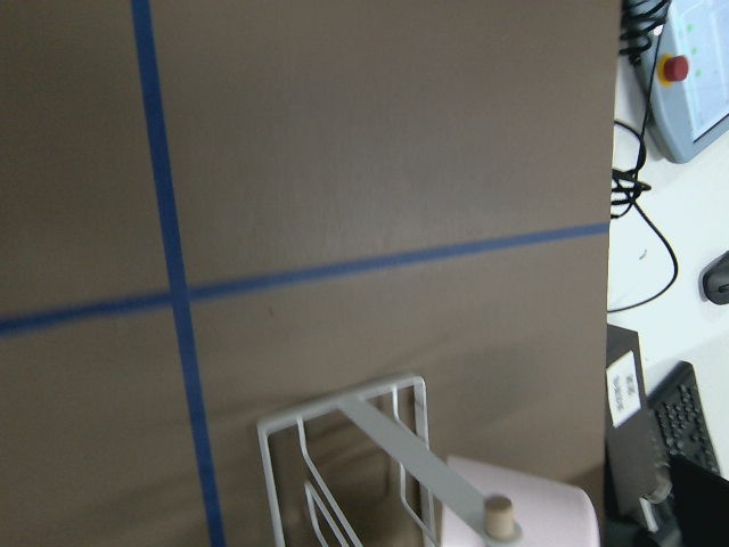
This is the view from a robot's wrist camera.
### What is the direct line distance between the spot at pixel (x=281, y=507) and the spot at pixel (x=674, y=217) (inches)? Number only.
25.4

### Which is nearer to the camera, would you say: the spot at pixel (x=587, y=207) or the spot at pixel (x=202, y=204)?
spot at pixel (x=202, y=204)

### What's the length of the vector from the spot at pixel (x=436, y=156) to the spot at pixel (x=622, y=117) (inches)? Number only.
13.7

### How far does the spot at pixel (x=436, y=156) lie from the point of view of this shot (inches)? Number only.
15.7

